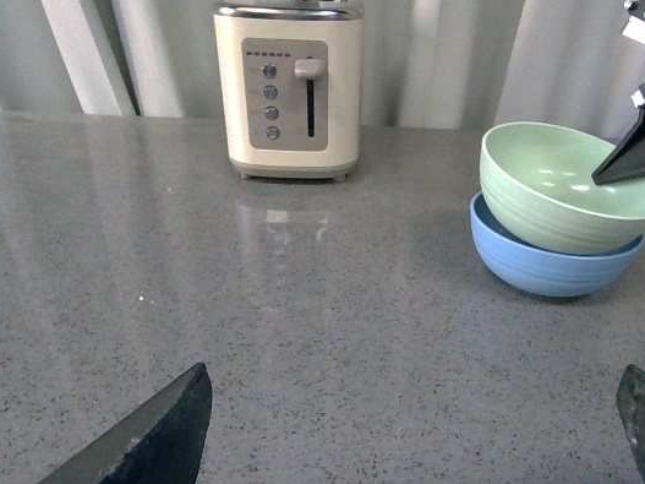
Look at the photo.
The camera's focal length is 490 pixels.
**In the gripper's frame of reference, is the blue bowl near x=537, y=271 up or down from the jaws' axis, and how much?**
Down 9.9 centimetres.

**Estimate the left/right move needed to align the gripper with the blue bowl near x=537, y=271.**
Right 11.5 centimetres.

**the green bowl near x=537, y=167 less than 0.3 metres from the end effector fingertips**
No.

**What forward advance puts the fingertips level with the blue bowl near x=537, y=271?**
22.6 centimetres.

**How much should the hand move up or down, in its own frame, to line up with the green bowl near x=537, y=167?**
Down 5.8 centimetres.

